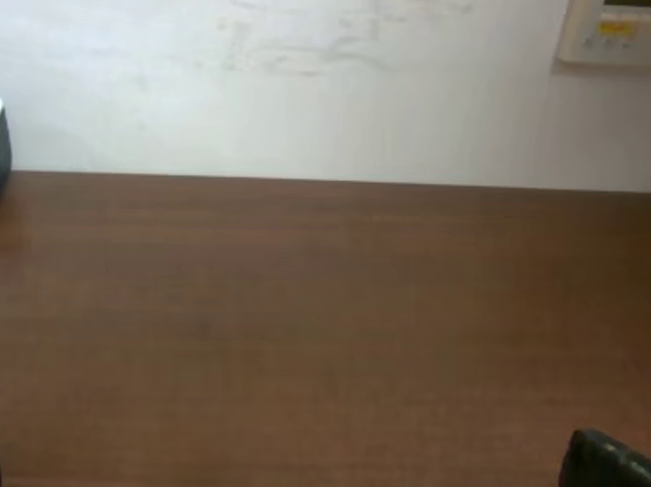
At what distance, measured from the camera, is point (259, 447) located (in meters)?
0.306

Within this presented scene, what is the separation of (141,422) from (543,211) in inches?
18.78

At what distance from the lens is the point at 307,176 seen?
2.103 feet

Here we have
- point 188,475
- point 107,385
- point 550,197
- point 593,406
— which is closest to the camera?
point 188,475

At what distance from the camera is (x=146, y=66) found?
55.8 cm

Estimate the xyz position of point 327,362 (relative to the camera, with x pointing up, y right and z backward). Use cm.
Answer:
(-7.7, 0.0, -37.4)

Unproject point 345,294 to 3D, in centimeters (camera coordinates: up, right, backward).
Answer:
(-4.0, 1.4, -44.7)

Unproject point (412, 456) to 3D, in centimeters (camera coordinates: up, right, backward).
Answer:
(-11.5, 4.6, -31.5)

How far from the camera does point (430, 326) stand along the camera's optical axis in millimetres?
421

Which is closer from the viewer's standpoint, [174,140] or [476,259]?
[476,259]

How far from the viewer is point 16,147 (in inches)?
22.85

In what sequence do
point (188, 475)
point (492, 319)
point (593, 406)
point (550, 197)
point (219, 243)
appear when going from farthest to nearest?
point (550, 197) > point (219, 243) > point (492, 319) > point (593, 406) > point (188, 475)

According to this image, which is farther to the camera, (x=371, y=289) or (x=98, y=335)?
(x=371, y=289)

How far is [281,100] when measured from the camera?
1.949 ft

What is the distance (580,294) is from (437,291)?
12.0 cm

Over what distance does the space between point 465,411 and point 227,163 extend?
381mm

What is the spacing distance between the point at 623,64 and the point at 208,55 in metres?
0.429

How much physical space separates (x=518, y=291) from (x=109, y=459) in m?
0.336

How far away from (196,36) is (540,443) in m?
0.454

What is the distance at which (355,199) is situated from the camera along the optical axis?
606mm

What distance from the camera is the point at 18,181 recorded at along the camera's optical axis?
1.854 ft

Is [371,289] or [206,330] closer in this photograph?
[206,330]

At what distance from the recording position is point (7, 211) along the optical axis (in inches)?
19.93
